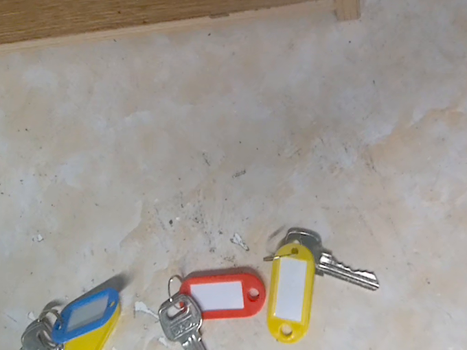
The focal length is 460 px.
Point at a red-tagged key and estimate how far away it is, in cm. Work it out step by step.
Position in the image: (226, 292)
Endpoints: (190, 297), (266, 291)
Apparent span = √((266 − 190)² + (297 − 291)²) = 76 px
Actual span ≈ 4.2 cm
Distance from the camera = focal length × actual span / apparent span = 460 × 4.2 / 76 = 25.4 cm
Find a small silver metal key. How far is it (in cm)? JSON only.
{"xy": [180, 312], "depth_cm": 25.4}
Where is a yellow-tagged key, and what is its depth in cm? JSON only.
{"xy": [294, 261], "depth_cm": 24.3}
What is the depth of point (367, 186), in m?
0.240
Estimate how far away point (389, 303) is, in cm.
23.5
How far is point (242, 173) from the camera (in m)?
0.253
